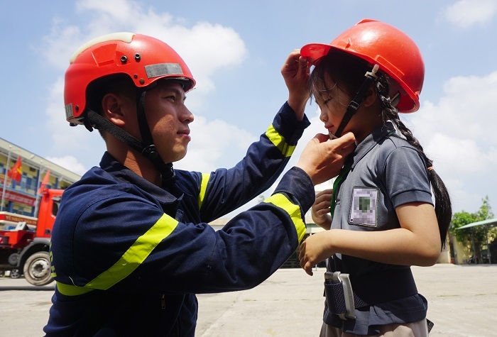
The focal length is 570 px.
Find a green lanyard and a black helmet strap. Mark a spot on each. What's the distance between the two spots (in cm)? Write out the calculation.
Green lanyard: pixel (339, 184), depth ~ 121.4 cm
Black helmet strap: pixel (131, 140), depth ~ 124.4 cm
Offset in the image plane ~ 46.0 cm
Depth offset = 124.4 - 121.4 = 3.0 cm
Straight-line distance = sqrt(offset in the image plane**2 + depth offset**2) = sqrt(46.0**2 + 3.0**2) = 46.1 cm
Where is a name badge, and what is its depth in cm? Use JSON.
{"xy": [364, 206], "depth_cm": 110.4}
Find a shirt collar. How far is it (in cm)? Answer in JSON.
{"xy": [138, 180], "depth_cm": 118.8}
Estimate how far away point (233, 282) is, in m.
1.035
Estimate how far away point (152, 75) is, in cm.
125.4
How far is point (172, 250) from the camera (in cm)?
102.4
